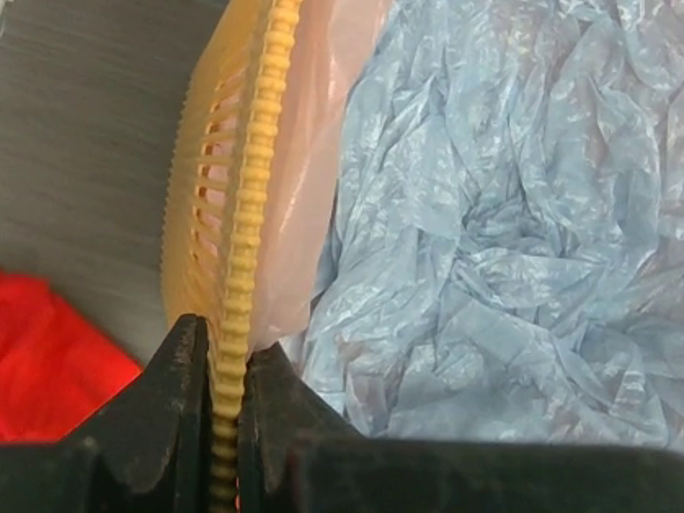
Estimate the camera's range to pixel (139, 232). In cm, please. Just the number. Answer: 40.3
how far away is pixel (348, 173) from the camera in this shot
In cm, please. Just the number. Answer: 23.9
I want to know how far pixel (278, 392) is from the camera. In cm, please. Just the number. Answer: 9.7
